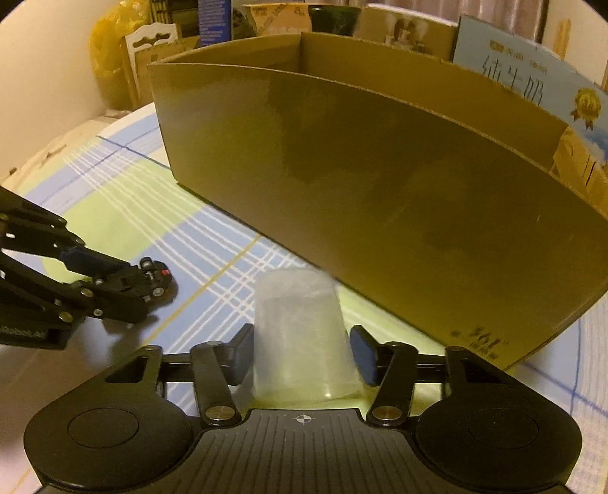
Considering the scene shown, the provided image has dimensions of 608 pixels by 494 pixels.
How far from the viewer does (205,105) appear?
15.5 cm

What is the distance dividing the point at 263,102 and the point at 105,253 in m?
0.18

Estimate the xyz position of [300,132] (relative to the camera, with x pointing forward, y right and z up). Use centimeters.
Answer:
(12.7, -0.1, 6.3)

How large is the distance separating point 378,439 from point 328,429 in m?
0.01

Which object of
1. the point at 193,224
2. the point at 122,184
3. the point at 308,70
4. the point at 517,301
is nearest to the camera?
the point at 517,301

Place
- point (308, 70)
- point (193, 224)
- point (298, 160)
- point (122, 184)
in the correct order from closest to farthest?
point (298, 160) < point (193, 224) < point (122, 184) < point (308, 70)

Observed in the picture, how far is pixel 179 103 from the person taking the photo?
0.17 metres

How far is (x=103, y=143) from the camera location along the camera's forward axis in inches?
13.32

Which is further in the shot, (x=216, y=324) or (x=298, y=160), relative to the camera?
(x=216, y=324)

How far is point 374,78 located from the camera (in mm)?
264

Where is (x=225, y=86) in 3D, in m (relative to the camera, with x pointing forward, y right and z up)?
(0.134, -0.044, 0.100)

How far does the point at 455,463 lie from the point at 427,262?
105mm

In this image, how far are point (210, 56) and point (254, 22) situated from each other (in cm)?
21.3

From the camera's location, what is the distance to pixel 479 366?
7.1 centimetres

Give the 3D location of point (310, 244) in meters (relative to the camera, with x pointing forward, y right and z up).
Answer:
(0.185, 0.005, 0.012)

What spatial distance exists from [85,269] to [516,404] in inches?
8.83

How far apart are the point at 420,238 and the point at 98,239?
0.841 ft

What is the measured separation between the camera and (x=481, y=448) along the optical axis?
0.04 m

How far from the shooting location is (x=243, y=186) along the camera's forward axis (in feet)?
0.62

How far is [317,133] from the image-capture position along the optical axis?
12.1 centimetres

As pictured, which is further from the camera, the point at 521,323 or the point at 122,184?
the point at 122,184

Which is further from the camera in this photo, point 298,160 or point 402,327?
point 402,327

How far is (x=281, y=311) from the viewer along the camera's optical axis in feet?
0.43
